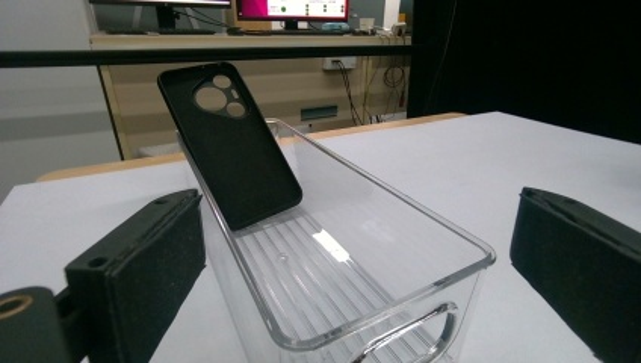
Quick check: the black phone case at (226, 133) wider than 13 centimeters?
No.
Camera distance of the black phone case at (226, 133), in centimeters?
Maybe 30.5 centimeters.
